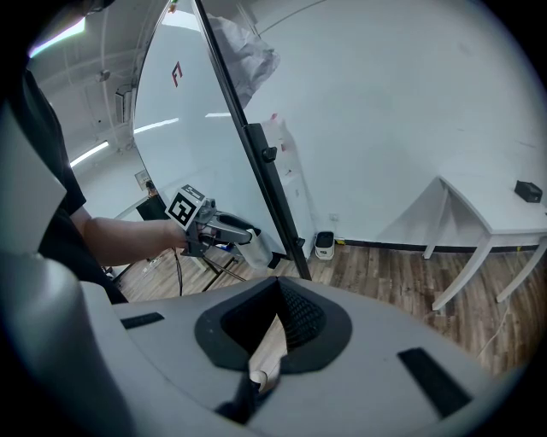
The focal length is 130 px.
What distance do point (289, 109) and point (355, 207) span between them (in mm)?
990

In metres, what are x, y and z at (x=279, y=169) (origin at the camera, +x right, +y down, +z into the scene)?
(0.038, -0.412, 1.106)

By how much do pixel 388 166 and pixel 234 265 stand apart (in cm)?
188.3

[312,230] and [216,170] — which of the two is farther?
[312,230]

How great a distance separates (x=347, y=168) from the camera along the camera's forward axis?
2.938 feet

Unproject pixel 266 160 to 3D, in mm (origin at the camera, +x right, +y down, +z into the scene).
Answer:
(-16, -92, 207)

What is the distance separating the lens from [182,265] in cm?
196.4

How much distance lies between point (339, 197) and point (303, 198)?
1.069 ft

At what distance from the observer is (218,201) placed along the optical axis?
0.383 metres

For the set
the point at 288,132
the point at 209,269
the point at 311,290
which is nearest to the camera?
the point at 311,290

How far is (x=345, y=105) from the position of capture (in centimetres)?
64.9

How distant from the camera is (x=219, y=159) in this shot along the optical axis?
0.275 metres

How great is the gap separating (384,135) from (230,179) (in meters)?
1.010

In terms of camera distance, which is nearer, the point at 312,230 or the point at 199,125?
the point at 199,125

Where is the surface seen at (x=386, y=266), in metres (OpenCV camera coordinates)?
(1.002, 0.462, 0.904)

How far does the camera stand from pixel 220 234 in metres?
0.258

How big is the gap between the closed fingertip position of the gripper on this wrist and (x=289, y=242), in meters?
0.196

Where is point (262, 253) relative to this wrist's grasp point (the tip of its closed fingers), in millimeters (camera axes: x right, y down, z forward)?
(-28, 48, 232)

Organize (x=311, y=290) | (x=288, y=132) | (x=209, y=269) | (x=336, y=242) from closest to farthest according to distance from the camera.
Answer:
(x=311, y=290)
(x=288, y=132)
(x=336, y=242)
(x=209, y=269)

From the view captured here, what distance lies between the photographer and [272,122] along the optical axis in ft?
3.051

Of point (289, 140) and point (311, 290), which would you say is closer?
point (311, 290)

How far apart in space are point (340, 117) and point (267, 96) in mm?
612

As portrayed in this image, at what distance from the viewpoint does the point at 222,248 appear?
49.3 cm

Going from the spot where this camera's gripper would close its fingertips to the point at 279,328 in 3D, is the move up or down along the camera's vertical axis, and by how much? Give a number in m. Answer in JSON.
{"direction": "down", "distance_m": 0.855}

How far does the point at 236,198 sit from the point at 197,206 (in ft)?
0.370

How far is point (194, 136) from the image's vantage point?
0.272 meters

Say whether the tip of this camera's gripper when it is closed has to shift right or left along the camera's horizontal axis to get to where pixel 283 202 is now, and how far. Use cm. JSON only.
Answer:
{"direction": "right", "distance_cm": 2.2}
